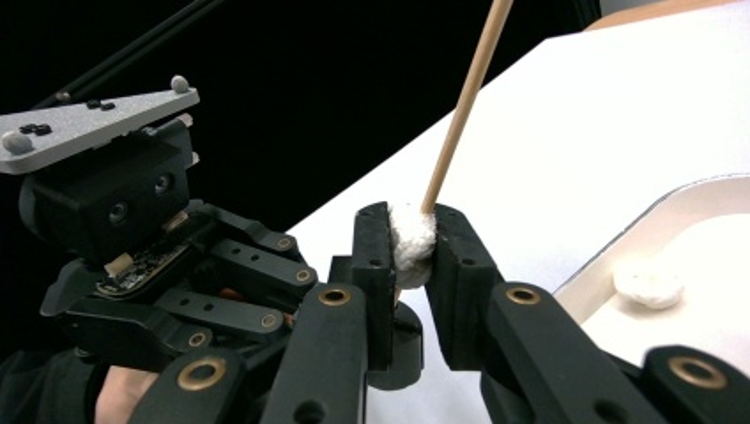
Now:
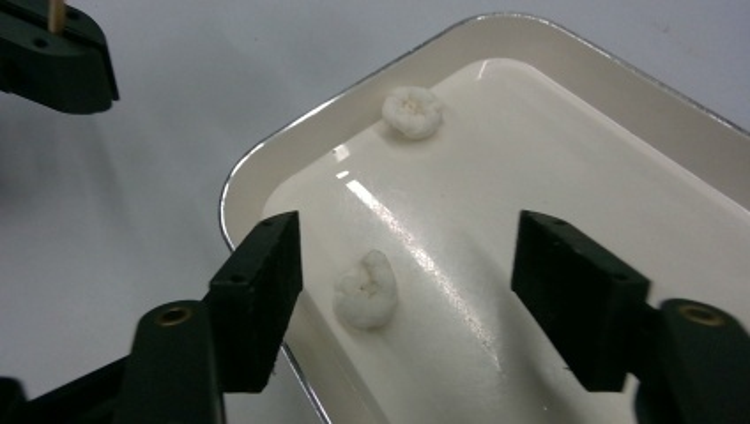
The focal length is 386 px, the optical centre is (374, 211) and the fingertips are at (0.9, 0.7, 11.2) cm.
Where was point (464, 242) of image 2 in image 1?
out of view
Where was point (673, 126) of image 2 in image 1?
out of view
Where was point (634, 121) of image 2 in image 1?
out of view
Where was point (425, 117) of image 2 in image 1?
[665, 285]
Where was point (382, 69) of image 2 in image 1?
[602, 252]
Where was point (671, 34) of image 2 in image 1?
out of view
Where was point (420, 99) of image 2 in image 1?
[651, 270]
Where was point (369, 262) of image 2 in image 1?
out of view
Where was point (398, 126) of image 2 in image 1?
[638, 298]
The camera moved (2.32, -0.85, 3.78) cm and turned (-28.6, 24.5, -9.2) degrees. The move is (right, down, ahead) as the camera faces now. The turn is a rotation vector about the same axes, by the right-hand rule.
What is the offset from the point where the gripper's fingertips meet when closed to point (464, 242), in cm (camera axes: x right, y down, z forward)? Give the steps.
Match in image 1: out of view, so can't triangulate
Depth by eye ≈ 13.0 cm
Right of the camera = (x − centre x) × depth ÷ focal length = (464 − 374) × 13.0 ÷ 386 = 3.0 cm
Down from the camera = (y − centre y) × depth ÷ focal length = (242 − 211) × 13.0 ÷ 386 = 1.0 cm
Offset = (right, down, depth) − fingertips = (3.0, 1.0, 13.0) − (0.9, 0.7, 11.2) = (2.1, 0.3, 1.8) cm
Between the fingers? no
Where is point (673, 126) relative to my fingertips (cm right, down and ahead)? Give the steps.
Match in image 1: out of view, so can't triangulate
Depth by eye ≈ 13.0 cm
Right of the camera = (x − centre x) × depth ÷ focal length = (673 − 374) × 13.0 ÷ 386 = 10.1 cm
Down from the camera = (y − centre y) × depth ÷ focal length = (126 − 211) × 13.0 ÷ 386 = -2.9 cm
Offset = (right, down, depth) − fingertips = (10.1, -2.9, 13.0) − (0.9, 0.7, 11.2) = (9.2, -3.6, 1.8) cm
Between the fingers? no
